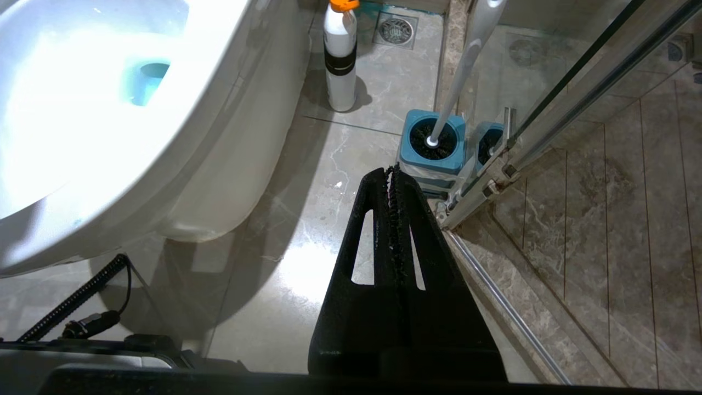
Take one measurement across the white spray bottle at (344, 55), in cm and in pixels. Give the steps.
True size ~ 5.7 cm
Edge pixels: (324, 54), (356, 56)
Apparent size = sqrt((356 - 324)**2 + (56 - 54)**2) = 32 px
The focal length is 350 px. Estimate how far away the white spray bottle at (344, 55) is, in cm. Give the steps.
Distance = focal length * true size / apparent size = 350 * 5.7 / 32 = 62.3 cm
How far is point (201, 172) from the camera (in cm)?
46.0
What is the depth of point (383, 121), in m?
0.78
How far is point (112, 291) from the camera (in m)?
0.67
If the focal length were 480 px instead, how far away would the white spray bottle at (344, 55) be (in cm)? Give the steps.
Distance = focal length * true size / apparent size = 480 * 5.7 / 32 = 85.5 cm
